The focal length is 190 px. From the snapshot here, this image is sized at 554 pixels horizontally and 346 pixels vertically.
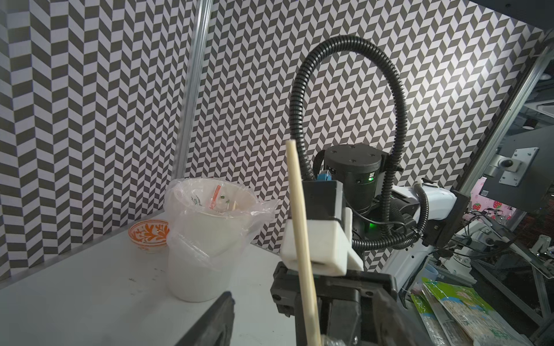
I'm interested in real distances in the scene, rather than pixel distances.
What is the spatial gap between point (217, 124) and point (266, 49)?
28.8cm

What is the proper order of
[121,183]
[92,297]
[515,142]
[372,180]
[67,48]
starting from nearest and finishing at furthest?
[372,180] < [67,48] < [92,297] < [121,183] < [515,142]

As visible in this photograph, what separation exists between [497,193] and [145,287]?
3.453ft

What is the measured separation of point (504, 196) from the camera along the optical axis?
1.962 ft

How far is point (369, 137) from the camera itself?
649mm

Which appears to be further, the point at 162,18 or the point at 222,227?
the point at 162,18

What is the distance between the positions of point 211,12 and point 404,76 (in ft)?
2.07

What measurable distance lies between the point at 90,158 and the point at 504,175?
1167mm

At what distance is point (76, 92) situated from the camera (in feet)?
1.27

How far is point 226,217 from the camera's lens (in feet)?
1.29

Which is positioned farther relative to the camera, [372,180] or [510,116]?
[510,116]

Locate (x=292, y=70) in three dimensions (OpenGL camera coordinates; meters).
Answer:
(-0.005, 0.354, -0.627)

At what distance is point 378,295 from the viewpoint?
94 millimetres

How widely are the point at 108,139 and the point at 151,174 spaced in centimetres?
17.5

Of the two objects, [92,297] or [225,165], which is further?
[225,165]

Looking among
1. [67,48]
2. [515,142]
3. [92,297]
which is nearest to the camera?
[67,48]

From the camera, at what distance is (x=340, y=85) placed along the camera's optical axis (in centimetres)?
62.2

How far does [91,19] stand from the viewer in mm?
374

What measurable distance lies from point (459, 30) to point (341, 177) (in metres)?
0.70

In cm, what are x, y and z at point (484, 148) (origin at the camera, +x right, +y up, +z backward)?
(59.2, 11.5, -60.4)

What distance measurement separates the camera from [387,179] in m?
0.20

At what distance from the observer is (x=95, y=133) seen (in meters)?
0.44

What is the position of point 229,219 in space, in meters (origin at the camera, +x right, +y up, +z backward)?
(-0.132, -0.064, -0.397)
